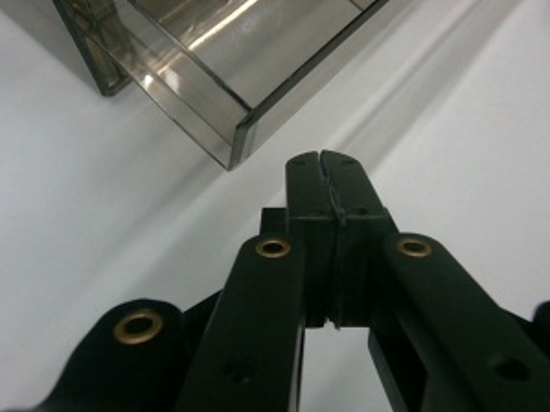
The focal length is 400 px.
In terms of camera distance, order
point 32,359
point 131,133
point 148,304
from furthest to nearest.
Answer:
point 131,133 → point 32,359 → point 148,304

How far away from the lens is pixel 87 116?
156 mm

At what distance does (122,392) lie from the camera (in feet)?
0.167

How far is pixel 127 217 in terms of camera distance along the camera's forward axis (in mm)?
146

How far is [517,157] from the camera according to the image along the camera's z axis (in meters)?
0.171

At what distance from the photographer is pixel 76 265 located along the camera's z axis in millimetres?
139

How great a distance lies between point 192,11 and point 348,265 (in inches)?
5.17

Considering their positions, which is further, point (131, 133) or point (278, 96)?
point (131, 133)

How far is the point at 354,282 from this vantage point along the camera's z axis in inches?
3.24

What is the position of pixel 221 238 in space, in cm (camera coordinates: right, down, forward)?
(-1.9, 1.2, 14.7)

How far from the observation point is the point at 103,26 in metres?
0.127

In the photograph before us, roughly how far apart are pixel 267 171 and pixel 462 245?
3.25 inches

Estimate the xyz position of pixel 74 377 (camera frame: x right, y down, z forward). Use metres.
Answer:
(-0.026, 0.022, 0.053)

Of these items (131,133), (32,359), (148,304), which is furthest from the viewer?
(131,133)

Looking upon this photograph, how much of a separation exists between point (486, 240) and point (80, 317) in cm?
15.3

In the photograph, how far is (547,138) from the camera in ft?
0.575

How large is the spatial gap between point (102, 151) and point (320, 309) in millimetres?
109

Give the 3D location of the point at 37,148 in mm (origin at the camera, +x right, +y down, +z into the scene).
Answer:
(-88, -21, 150)

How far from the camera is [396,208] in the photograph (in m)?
0.157

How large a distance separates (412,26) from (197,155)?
120 millimetres

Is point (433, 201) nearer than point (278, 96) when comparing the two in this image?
No

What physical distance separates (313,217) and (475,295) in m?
0.032

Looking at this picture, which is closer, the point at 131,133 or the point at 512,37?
the point at 131,133
